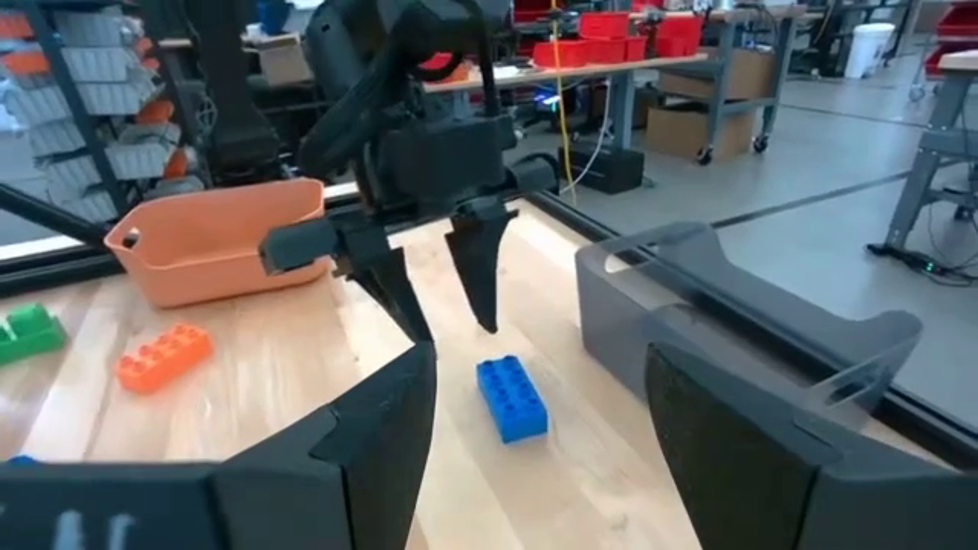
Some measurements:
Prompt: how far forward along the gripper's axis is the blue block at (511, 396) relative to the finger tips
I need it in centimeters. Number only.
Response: 19.4

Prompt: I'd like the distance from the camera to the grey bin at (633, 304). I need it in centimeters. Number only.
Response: 32.3

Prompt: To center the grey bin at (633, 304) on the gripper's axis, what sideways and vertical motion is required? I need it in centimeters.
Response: 8.1 right; 7.4 down

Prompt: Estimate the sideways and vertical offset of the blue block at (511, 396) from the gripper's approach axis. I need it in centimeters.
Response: 0.2 right; 13.9 down

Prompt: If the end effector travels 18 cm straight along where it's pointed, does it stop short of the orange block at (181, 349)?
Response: yes

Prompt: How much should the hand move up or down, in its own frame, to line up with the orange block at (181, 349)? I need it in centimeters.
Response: 14.3 down

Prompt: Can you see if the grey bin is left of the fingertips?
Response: no

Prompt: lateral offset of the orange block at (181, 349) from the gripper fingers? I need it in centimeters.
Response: 26.9 left

